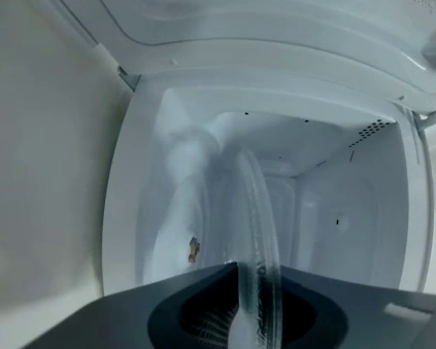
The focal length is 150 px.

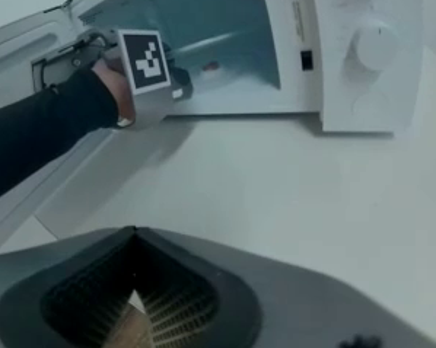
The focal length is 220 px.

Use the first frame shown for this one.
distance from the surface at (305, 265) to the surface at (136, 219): 307 millimeters
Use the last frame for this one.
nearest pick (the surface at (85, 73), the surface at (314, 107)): the surface at (85, 73)
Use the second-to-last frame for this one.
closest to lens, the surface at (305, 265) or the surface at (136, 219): the surface at (136, 219)
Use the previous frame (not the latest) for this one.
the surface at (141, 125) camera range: 101 millimeters
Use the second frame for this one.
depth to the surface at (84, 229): 245 millimeters
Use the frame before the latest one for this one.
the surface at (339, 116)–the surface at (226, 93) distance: 92 millimeters
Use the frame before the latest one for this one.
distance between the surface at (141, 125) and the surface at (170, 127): 22 millimeters
